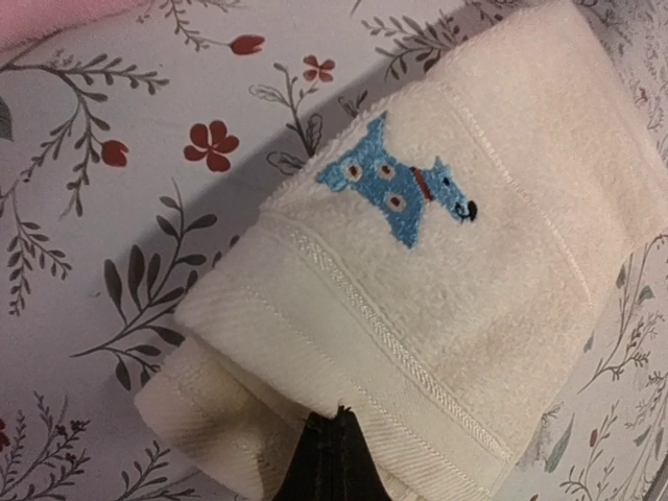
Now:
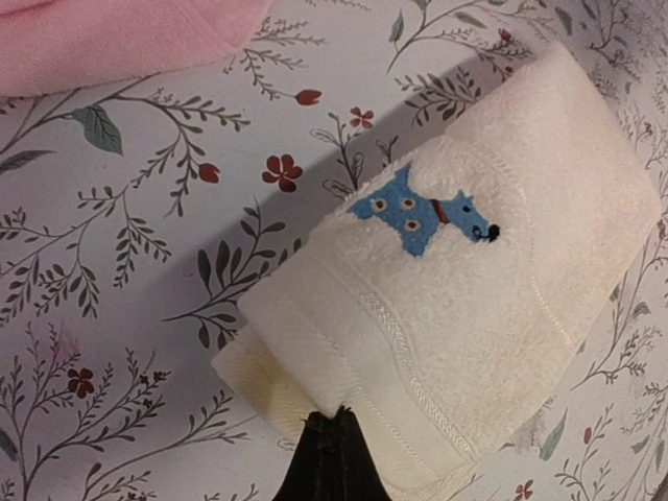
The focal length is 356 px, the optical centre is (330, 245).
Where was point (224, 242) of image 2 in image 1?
[137, 247]
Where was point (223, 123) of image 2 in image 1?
[134, 85]
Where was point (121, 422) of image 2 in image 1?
[46, 479]
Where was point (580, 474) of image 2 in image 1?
[585, 478]
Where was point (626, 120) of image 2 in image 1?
[625, 82]
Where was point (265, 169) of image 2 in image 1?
[188, 142]
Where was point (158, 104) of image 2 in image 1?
[55, 70]
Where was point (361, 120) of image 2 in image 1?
[318, 72]
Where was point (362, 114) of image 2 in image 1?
[319, 64]
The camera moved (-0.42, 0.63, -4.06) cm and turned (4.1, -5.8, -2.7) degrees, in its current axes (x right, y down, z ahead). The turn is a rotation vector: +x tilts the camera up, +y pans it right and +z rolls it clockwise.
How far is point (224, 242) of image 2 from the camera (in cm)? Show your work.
In image 1: (137, 247)
Lens distortion: too large to triangulate
Estimated depth ~ 13.9 cm
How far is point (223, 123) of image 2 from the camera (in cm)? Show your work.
In image 1: (134, 85)
Lens distortion: too large to triangulate
Estimated depth ~ 14.6 cm
